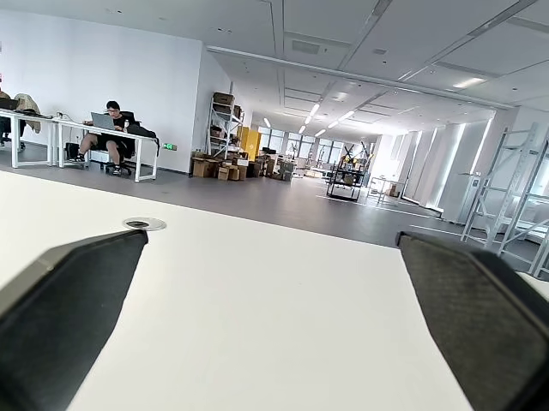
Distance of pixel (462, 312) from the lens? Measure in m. 0.064 m
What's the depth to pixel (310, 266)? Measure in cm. 35.2 cm
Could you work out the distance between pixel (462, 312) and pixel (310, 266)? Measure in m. 0.291 m
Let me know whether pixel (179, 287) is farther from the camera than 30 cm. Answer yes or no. no
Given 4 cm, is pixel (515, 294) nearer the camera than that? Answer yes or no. no
